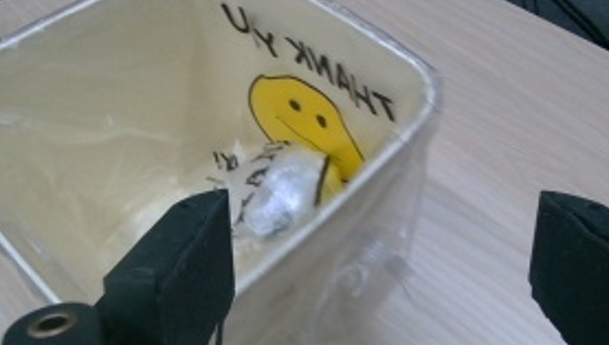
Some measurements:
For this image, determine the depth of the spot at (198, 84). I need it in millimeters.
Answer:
300 millimetres
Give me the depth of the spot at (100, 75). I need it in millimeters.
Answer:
249 millimetres
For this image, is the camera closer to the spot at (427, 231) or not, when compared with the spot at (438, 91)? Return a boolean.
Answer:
false
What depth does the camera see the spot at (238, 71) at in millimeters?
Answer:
298 millimetres
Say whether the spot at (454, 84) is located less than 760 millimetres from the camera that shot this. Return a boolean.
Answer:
true
